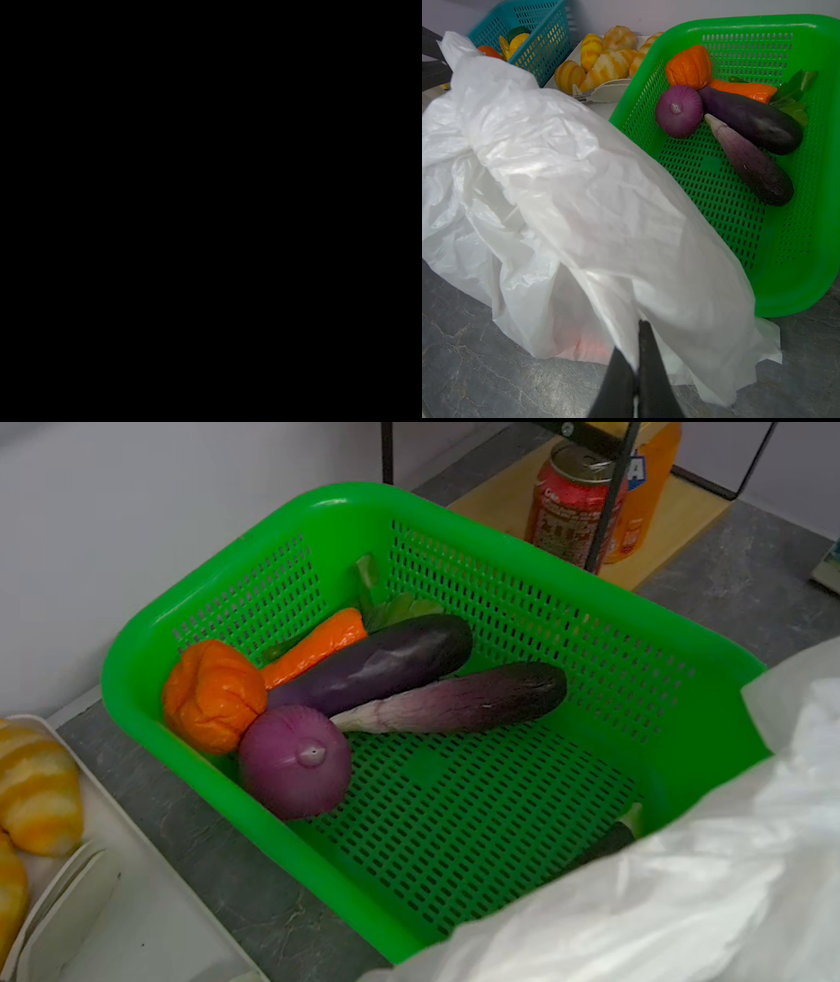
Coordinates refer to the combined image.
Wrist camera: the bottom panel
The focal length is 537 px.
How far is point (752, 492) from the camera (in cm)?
57.8
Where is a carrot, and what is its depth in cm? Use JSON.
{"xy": [315, 645], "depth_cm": 41.6}
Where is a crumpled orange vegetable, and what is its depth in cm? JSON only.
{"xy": [214, 694], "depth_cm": 33.6}
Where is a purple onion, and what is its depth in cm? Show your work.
Position in the image: (295, 773)
Edge pixels: (241, 766), (351, 758)
Size in the image = sqrt((351 - 241)**2 + (766 - 758)**2) = 110 px
Physical size ~ 6.9 cm
Distance from the camera = focal length * physical size / size in the image = 537 * 6.9 / 110 = 33.7 cm
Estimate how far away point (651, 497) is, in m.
0.440
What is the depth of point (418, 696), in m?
0.388
